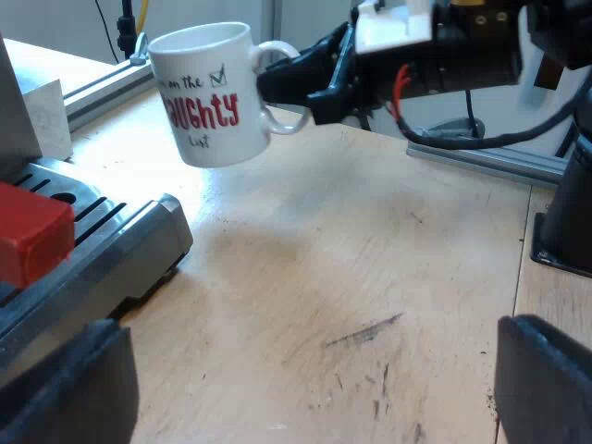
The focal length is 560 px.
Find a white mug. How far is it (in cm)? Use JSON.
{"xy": [204, 65], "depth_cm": 40.5}
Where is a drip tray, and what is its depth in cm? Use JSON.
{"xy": [130, 242], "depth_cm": 36.5}
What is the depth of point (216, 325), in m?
0.385
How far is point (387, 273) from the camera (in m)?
0.448
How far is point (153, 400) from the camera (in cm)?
33.2
